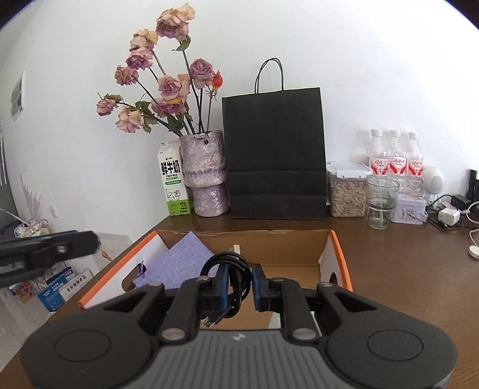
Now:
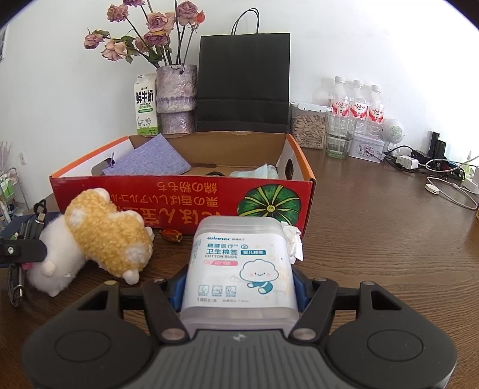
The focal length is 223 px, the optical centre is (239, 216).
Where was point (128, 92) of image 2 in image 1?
[153, 158]
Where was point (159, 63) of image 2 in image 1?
[181, 131]
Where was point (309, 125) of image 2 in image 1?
[349, 193]
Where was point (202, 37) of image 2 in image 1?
[223, 99]
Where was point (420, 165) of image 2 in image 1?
[461, 213]
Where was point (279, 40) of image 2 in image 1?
[308, 96]
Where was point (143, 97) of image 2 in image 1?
[168, 168]
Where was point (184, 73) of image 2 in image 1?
[209, 143]
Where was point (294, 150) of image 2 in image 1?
[339, 266]
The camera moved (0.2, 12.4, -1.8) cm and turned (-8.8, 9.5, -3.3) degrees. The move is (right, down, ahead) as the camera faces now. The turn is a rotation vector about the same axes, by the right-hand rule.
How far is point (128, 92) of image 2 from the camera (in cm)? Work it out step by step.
Match in image 1: (153, 158)
Lens distortion: too large to triangulate
Estimated depth: about 67.2 cm
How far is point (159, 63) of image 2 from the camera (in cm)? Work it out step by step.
Match in image 1: (181, 131)
Lens distortion: too large to triangulate
Estimated depth: about 53.5 cm
